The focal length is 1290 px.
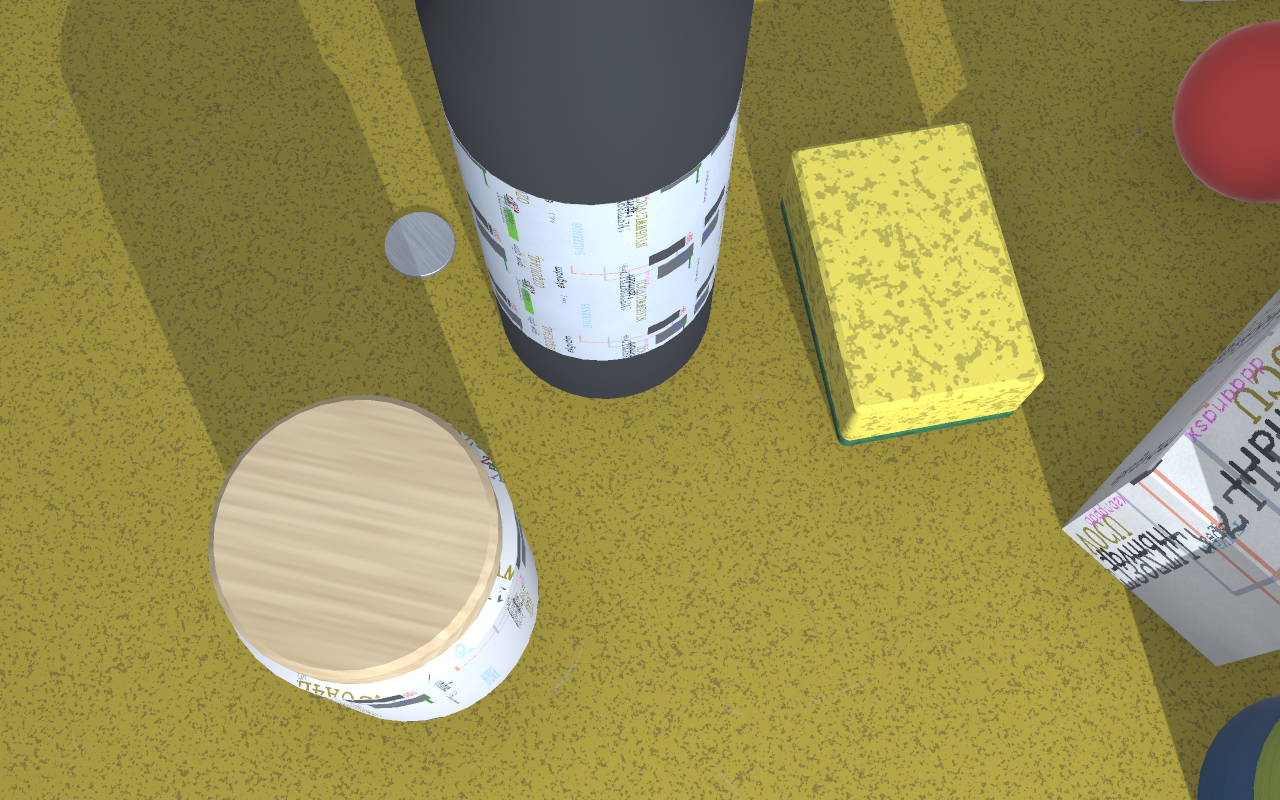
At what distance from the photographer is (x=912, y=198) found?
1.420 feet

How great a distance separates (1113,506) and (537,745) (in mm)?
196

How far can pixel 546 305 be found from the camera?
37.9cm

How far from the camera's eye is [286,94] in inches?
19.30

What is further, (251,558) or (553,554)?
(553,554)

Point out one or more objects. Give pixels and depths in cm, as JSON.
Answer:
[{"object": "jar", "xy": [374, 559], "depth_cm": 32.9}, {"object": "sponge", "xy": [907, 284], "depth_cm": 42.3}]

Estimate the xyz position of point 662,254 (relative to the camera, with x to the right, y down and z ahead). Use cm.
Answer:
(0.6, -3.9, 34.9)

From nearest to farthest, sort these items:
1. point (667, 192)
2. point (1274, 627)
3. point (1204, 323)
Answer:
point (667, 192), point (1274, 627), point (1204, 323)

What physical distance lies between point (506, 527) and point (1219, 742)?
241 mm

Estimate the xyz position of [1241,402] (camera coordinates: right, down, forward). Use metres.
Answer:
(0.172, 0.001, 0.370)

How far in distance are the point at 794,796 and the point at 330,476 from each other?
0.604 ft

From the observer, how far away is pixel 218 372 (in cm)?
45.6

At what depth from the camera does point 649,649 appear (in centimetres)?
42.6

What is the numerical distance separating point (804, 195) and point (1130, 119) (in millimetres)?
145

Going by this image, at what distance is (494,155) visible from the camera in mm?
301

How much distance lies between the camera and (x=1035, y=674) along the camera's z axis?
423 millimetres

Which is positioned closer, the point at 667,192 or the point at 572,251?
the point at 667,192

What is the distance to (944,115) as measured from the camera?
0.488m
